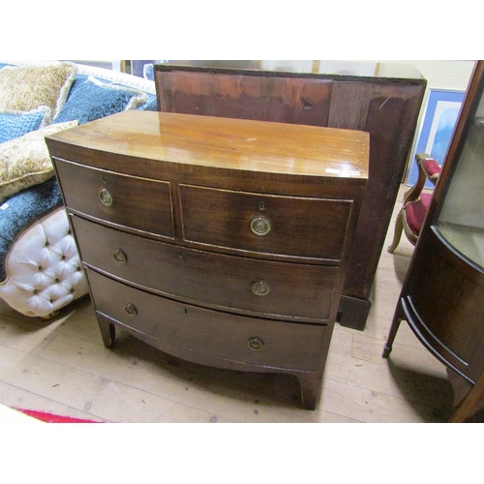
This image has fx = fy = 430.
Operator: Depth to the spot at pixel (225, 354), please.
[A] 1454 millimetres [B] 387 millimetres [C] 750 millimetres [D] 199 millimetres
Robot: A
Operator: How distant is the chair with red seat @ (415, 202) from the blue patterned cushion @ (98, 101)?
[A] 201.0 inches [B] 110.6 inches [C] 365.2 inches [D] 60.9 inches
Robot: D
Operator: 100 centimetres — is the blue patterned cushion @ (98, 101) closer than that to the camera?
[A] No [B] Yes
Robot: A
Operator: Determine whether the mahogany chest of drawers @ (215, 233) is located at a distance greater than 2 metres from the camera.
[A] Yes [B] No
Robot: B
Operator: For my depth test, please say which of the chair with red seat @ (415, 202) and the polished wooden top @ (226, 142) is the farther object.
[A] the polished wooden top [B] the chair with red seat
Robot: B
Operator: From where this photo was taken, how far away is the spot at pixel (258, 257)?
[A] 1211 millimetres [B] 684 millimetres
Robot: A
